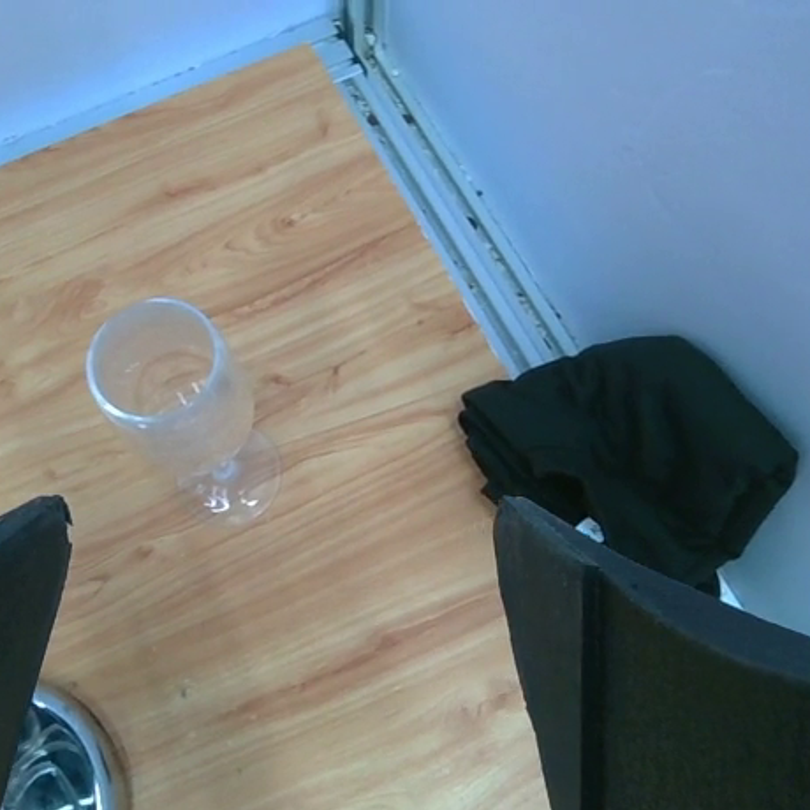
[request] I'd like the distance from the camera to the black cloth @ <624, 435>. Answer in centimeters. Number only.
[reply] 40.3
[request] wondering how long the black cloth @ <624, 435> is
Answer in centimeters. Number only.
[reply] 16.0
